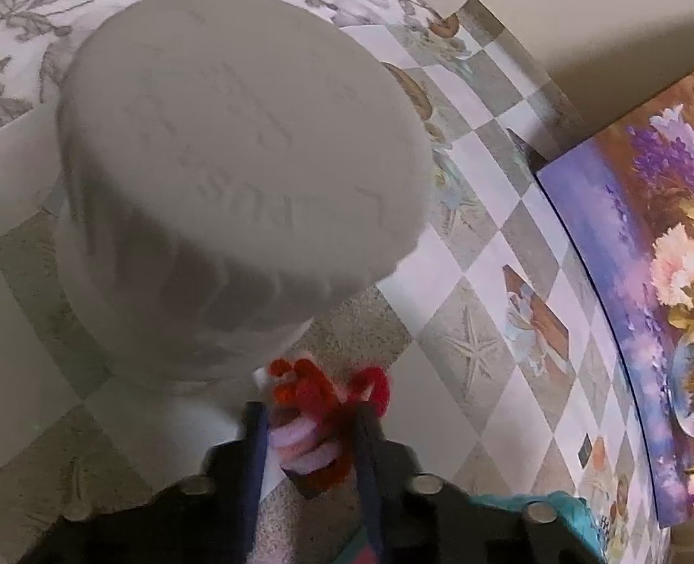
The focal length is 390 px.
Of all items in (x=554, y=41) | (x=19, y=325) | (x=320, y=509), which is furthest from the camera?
(x=554, y=41)

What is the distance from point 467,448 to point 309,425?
0.342ft

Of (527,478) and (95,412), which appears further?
(527,478)

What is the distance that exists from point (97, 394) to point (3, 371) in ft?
0.11

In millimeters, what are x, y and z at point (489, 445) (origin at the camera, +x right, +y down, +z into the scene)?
(79, 85, 184)

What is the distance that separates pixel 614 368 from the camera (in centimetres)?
31.7

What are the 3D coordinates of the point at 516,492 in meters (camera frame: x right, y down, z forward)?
(0.104, 0.120, 0.187)

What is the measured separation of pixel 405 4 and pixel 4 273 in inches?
16.22

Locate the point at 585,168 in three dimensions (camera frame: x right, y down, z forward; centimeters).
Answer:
(21.8, -10.6, 29.2)

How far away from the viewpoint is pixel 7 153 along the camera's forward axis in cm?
9.9

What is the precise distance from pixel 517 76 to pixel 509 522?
393 mm

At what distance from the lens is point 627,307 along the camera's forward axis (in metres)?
0.32

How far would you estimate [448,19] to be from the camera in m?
0.33

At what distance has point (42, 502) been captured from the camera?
0.08 meters

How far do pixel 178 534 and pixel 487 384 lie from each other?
0.18 m

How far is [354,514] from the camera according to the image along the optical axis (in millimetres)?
133

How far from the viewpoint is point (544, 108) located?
325 mm

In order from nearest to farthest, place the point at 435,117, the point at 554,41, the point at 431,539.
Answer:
the point at 431,539 → the point at 435,117 → the point at 554,41

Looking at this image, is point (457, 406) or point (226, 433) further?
point (457, 406)

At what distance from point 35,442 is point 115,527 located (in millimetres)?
57

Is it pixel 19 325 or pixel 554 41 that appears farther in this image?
pixel 554 41

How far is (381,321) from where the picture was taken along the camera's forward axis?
0.552ft

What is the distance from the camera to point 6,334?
0.283 ft
